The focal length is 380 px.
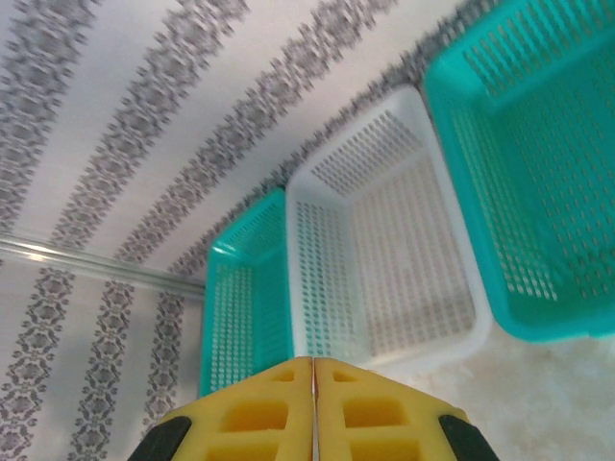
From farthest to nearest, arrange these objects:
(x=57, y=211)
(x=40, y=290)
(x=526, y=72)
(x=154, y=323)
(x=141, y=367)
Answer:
(x=154, y=323) → (x=141, y=367) → (x=40, y=290) → (x=57, y=211) → (x=526, y=72)

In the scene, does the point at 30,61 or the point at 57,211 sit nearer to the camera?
the point at 30,61

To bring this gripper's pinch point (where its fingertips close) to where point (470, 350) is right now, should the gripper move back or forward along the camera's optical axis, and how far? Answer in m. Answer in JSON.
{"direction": "forward", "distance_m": 0.238}

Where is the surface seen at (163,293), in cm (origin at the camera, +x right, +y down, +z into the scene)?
(-37.6, 15.4, 98.5)

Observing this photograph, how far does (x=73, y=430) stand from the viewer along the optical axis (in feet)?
2.412

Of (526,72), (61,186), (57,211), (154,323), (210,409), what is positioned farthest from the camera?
(154,323)

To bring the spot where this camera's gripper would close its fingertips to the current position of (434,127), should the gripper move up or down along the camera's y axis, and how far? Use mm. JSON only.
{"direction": "up", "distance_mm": 159}

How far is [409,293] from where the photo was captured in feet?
1.667

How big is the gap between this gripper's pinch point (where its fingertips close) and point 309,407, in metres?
0.027

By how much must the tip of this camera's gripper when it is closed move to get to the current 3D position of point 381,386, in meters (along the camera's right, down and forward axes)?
(0.014, -0.005, -0.019)

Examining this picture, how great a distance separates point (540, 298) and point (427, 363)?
121 millimetres

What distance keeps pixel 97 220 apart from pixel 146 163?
0.718 ft

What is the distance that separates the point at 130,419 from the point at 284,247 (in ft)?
1.829

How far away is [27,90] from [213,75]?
25.7cm

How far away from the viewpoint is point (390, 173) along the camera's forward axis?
59.3 cm

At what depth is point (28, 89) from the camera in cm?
51.2

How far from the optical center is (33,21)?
44.1 cm

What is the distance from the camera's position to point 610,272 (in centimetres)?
35.1

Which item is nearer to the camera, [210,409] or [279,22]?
[210,409]

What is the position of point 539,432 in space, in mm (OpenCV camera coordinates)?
(223, 191, 360)

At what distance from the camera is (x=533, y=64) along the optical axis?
449 mm

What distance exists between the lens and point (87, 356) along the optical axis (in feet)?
2.643

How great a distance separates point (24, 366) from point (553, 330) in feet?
2.884

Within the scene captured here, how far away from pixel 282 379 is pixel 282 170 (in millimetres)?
632

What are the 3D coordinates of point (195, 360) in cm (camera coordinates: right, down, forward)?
(-28.7, 32.2, 96.2)

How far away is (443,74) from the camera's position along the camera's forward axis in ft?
1.504
